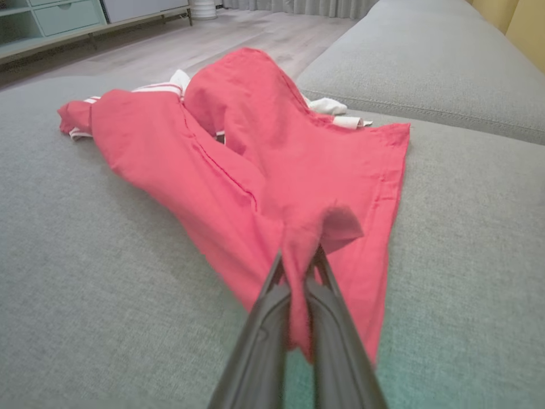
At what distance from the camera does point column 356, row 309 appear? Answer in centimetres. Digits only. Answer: 13.5
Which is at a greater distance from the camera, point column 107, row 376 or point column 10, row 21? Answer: point column 10, row 21
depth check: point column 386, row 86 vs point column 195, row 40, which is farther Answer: point column 195, row 40
